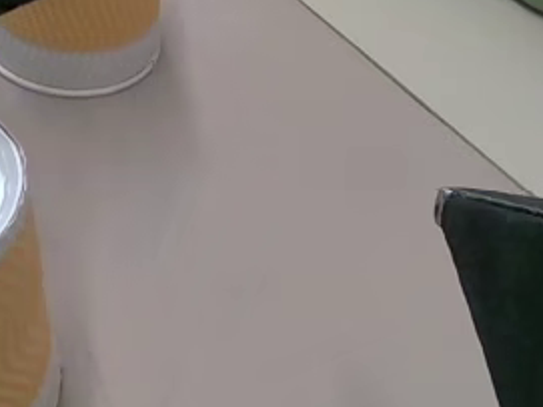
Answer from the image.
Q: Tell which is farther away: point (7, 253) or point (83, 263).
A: It would be point (83, 263).
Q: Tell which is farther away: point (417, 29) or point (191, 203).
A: It would be point (417, 29).
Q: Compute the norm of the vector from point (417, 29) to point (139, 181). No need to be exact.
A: Around 169 mm.
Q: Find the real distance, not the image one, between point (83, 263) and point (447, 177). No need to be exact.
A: About 146 mm apart.
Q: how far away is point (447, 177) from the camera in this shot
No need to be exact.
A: Its depth is about 315 mm.
